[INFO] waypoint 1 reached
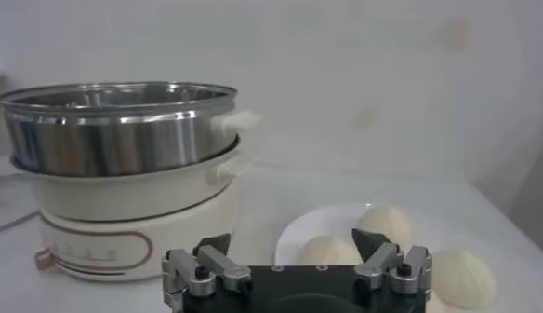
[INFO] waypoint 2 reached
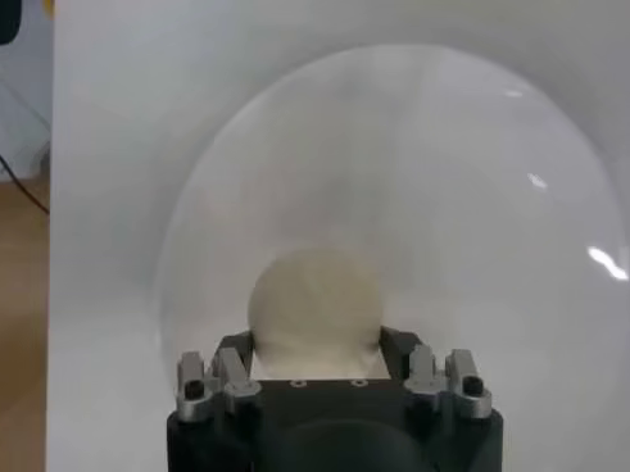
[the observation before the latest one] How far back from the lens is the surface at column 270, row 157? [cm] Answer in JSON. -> {"result_cm": 71.6}
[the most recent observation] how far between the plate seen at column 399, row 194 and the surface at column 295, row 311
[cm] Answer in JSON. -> {"result_cm": 10.7}
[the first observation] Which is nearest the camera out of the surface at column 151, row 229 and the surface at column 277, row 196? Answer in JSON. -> {"result": "surface at column 151, row 229"}
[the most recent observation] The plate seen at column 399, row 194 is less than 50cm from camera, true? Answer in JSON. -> {"result": true}
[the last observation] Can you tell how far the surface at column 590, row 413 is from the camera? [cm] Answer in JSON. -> {"result_cm": 31.4}
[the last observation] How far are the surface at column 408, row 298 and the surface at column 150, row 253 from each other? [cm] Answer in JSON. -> {"result_cm": 16.9}
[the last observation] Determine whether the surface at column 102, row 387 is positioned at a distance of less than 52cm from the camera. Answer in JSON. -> {"result": true}
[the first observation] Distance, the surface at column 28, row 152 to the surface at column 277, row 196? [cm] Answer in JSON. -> {"result_cm": 39.2}
